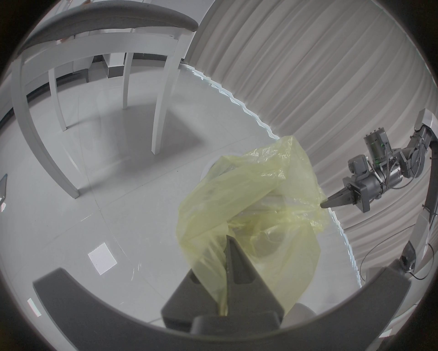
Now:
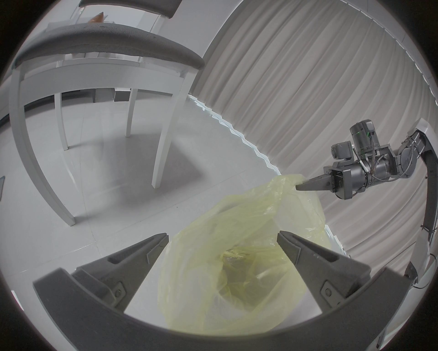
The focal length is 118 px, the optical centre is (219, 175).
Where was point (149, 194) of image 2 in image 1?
[150, 160]
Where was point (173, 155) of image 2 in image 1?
[172, 123]
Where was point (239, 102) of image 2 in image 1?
[239, 70]
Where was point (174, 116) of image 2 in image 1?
[170, 78]
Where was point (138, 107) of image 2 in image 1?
[133, 81]
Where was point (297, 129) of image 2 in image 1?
[300, 99]
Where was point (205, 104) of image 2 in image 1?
[204, 73]
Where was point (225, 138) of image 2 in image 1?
[225, 107]
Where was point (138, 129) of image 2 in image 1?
[134, 101]
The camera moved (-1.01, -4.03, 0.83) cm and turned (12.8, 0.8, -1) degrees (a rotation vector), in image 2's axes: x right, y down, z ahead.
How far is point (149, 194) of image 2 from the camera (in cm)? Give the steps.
In image 1: (150, 160)
Lens distortion: too large to triangulate
Estimated depth: about 40.9 cm
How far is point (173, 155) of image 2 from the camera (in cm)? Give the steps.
In image 1: (172, 123)
Lens distortion: too large to triangulate
Estimated depth: about 62.2 cm
